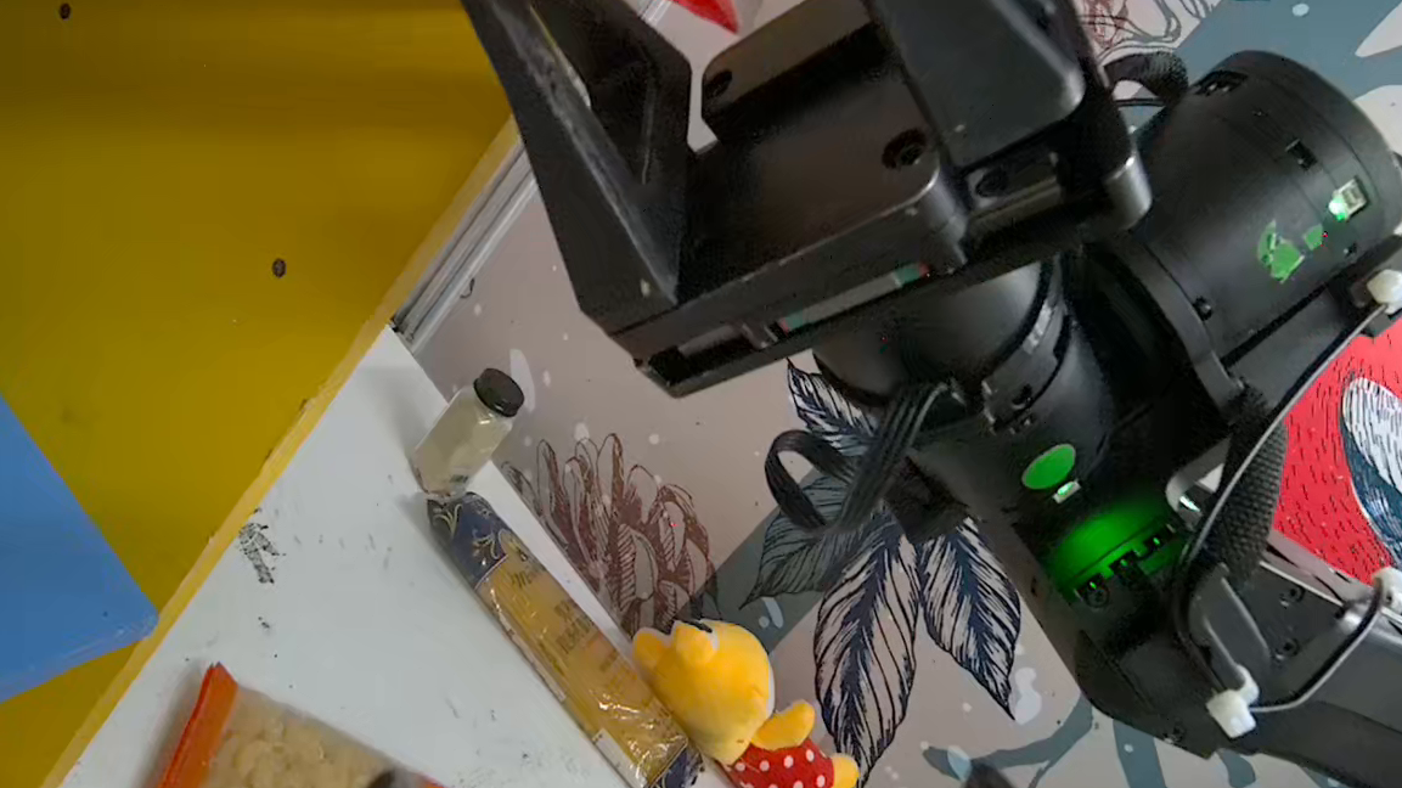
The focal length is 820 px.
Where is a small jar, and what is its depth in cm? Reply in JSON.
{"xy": [479, 417], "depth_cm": 67.2}
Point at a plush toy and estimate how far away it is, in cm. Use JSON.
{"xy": [705, 665], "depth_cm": 64.9}
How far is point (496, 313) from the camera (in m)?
0.900
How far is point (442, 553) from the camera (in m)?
0.653
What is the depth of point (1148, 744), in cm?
64.5
